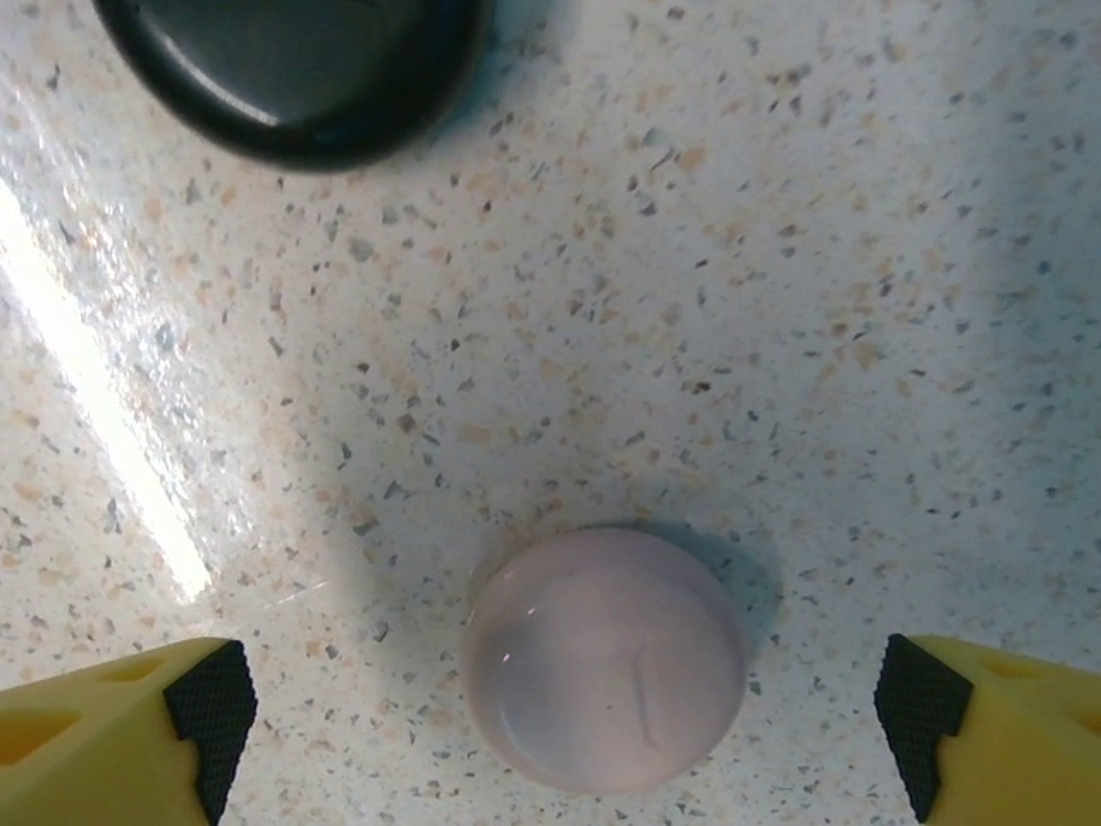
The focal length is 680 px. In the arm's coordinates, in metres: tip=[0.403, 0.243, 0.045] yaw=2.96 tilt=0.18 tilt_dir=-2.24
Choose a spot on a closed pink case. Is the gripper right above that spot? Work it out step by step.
Closed pink case: pixel (606, 659)
Where the gripper would land: (555, 613)
Offset right in the picture: about 0.009 m
Offset up in the picture: about -0.010 m
Picture right, in the arm's axes = (cos(yaw), sin(yaw)) = (cos(2.96), sin(2.96)) = (-0.984, 0.181)
Picture up, in the arm's axes = (-sin(yaw), cos(yaw)) = (-0.181, -0.984)
Move = offset right * picture right + offset up * picture up = 0.009 * (-0.984, 0.181) + (-0.010) * (-0.181, -0.984) = (-0.007, 0.011) m
New position = tip + move = (0.403, 0.243) + (-0.007, 0.011) = (0.396, 0.254) m
Length of the move = sqrt((-0.007)^2 + 0.011^2) = 0.013 m
Lined up (within 0.02 m)? 0.013 < 0.02, so yes
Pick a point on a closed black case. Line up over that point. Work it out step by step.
Closed black case: pixel (293, 69)
Where the gripper would land: (555, 613)
Offset right in the picture: about -0.031 m
Offset up in the picture: about 0.078 m
Picture right, in the arm's axes = (cos(yaw), sin(yaw)) = (cos(2.96), sin(2.96)) = (-0.984, 0.181)
Picture up, in the arm's axes = (-sin(yaw), cos(yaw)) = (-0.181, -0.984)
Move = offset right * picture right + offset up * picture up = -0.031 * (-0.984, 0.181) + 0.078 * (-0.181, -0.984) = (0.016, -0.082) m
New position = tip + move = (0.403, 0.243) + (0.016, -0.082) = (0.419, 0.161) m
Length of the move = sqrt(0.016^2 + (-0.082)^2) = 0.084 m
Already lined up (within 0.02 m)? 0.084 >= 0.02, so no
